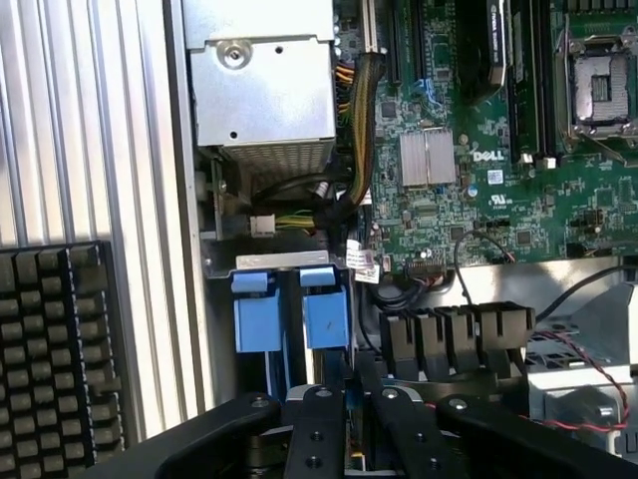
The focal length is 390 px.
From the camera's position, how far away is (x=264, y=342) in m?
0.190

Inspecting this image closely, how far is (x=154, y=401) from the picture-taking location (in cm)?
35.2

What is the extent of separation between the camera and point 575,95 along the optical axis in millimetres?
329

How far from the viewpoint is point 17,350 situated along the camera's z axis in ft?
1.010

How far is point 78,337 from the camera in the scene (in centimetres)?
31.1

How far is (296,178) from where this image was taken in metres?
0.243

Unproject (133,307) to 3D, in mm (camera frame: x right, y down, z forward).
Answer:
(-164, 57, 346)

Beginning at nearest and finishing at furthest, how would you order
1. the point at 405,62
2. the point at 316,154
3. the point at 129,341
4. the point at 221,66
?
1. the point at 221,66
2. the point at 316,154
3. the point at 405,62
4. the point at 129,341

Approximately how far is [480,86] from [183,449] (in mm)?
286

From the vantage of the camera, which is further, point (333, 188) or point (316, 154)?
point (333, 188)

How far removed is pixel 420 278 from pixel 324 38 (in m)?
0.212

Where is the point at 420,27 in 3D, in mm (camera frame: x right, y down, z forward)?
(84, -178, 320)

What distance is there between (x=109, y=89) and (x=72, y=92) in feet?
0.104

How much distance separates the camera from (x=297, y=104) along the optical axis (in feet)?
0.580

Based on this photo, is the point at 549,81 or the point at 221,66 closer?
the point at 221,66

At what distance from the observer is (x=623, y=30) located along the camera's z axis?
12.99 inches

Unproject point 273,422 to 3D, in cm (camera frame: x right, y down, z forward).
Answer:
(-1.1, 4.5, 9.9)

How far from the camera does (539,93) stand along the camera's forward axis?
0.315 meters

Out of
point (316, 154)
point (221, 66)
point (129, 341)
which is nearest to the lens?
point (221, 66)

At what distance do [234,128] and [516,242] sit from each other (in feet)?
0.875

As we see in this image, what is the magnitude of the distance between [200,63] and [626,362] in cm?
31.6

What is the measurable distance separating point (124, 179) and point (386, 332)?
0.843 ft
